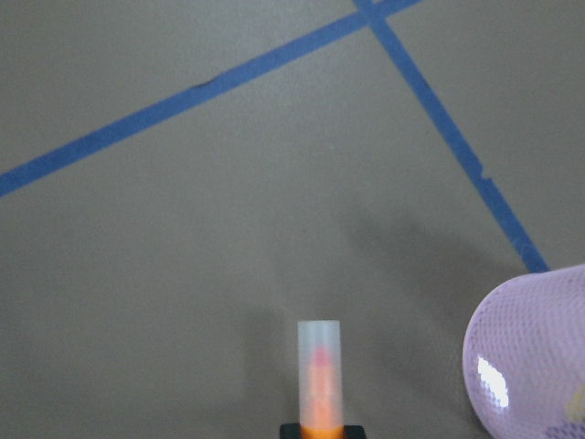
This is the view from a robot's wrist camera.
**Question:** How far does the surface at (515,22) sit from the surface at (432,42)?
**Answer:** Looks like 5.1 cm.

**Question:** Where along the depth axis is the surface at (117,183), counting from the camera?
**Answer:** About 19.9 cm from the camera.

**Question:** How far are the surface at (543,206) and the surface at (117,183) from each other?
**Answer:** Roughly 20.7 cm.

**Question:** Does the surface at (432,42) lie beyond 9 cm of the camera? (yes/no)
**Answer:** yes

